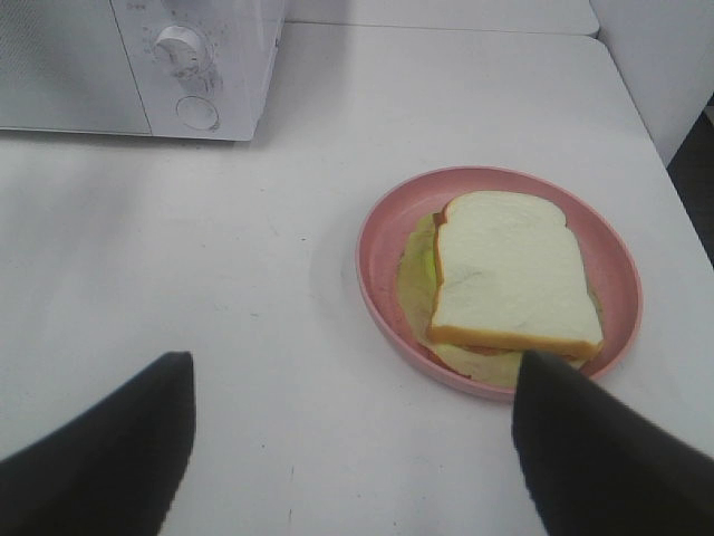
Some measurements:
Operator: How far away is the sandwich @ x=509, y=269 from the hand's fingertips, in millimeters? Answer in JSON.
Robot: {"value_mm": 283}
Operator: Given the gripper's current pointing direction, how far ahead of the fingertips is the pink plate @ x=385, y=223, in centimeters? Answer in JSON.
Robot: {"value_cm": 33.0}
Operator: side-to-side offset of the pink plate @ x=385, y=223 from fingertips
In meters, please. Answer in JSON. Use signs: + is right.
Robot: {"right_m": 0.030}
